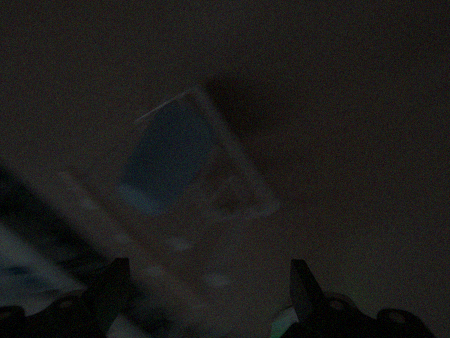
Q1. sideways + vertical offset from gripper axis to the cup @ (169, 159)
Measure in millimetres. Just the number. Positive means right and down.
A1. (-47, -65)

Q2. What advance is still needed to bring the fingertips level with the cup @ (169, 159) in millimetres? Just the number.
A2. 108

